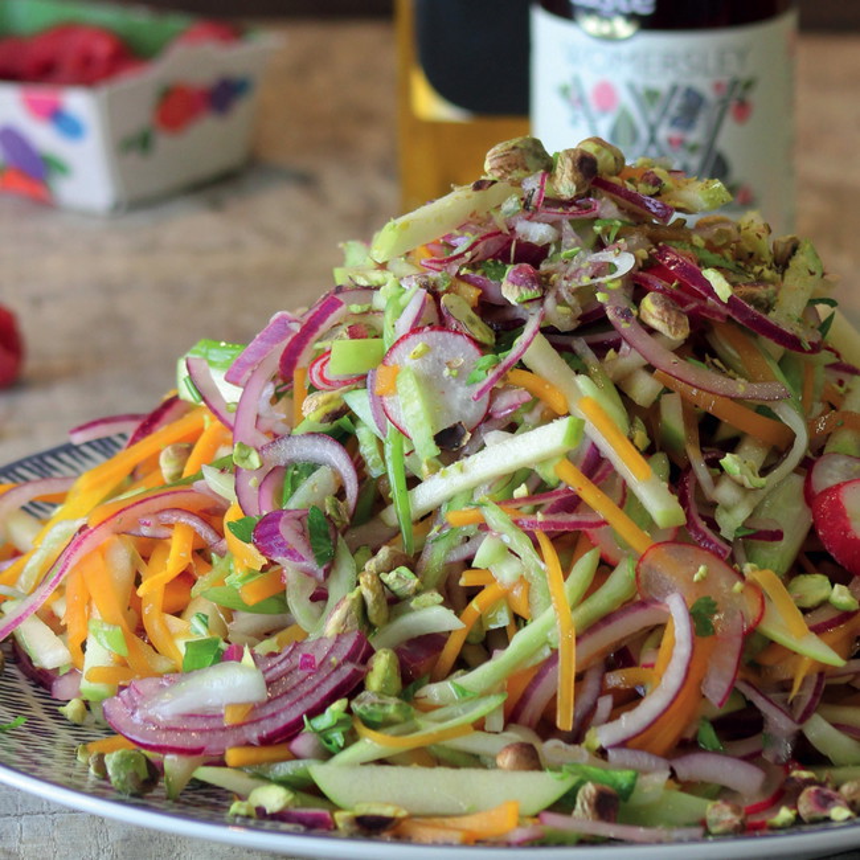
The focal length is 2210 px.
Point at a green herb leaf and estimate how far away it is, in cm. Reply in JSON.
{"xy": [320, 536], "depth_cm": 48.1}
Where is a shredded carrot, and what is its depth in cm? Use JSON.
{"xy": [564, 635], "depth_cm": 45.6}
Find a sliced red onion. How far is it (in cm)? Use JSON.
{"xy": [259, 717], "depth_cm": 45.9}
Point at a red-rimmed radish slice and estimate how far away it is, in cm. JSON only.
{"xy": [699, 582], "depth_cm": 46.1}
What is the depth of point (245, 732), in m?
0.459
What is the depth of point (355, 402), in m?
0.499
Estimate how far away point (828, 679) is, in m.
0.472
